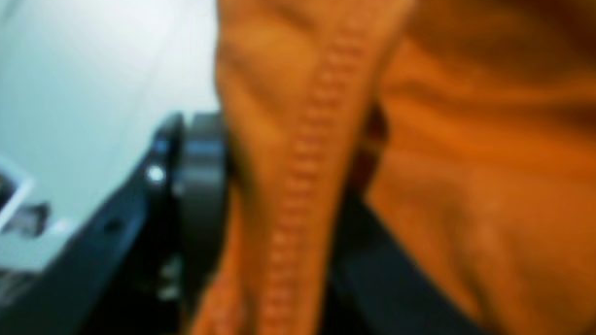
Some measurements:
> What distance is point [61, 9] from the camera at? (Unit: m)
~0.552 m
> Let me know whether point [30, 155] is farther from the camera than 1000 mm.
No
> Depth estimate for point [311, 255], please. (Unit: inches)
~3.2 in
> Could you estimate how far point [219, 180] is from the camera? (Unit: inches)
~3.5 in
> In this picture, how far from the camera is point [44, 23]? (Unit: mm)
~568 mm
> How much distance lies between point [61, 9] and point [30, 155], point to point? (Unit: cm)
~18.4 cm
